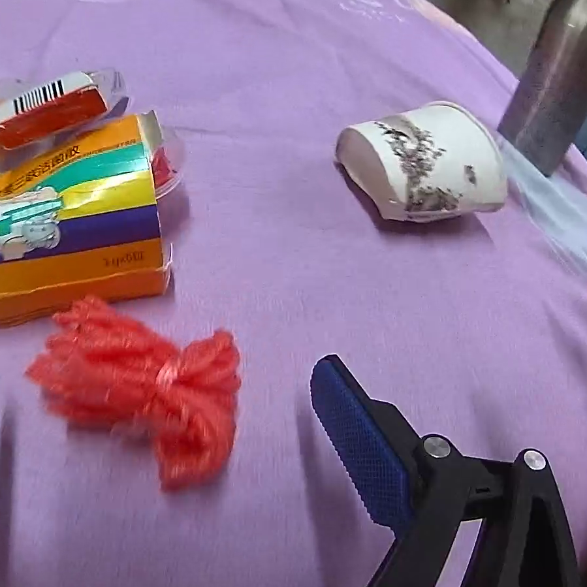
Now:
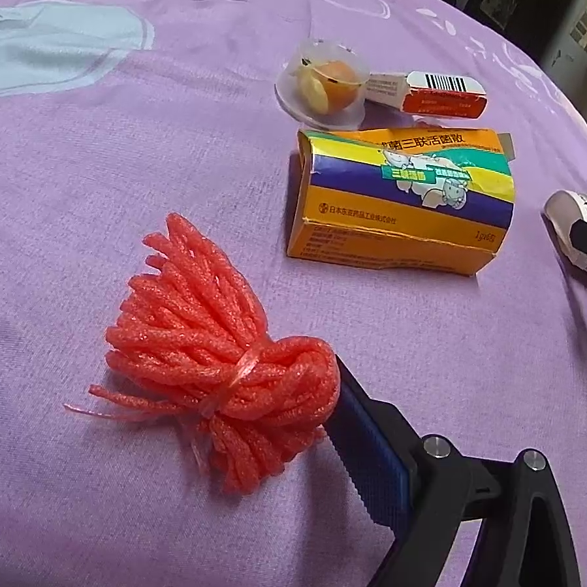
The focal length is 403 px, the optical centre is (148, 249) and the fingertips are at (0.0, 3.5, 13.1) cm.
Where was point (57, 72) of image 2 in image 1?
out of view
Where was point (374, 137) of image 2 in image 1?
out of view
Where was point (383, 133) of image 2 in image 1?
[4, 179]
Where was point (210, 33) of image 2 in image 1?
out of view
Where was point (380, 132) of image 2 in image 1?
[2, 178]
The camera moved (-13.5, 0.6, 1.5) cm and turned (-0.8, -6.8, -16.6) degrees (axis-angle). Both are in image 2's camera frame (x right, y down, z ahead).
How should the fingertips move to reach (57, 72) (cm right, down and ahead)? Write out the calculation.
Same point in image 1: out of view, so can't triangulate
Depth by eye ≈ 20.9 cm
Right of the camera ≈ -5.2 cm
Down from the camera ≈ -10.0 cm
Offset = (right, down, depth) - fingertips = (-5.2, -10.0, 20.9) - (0.0, 3.5, 13.1) = (-5.2, -13.5, 7.8) cm
Between the fingers? no
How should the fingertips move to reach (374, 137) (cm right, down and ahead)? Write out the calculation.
Same point in image 1: out of view, so can't triangulate
Depth by eye ≈ 15.3 cm
Right of the camera ≈ 10.0 cm
Down from the camera ≈ -4.9 cm
Offset = (right, down, depth) - fingertips = (10.0, -4.9, 15.3) - (0.0, 3.5, 13.1) = (10.0, -8.4, 2.2) cm
Between the fingers? no
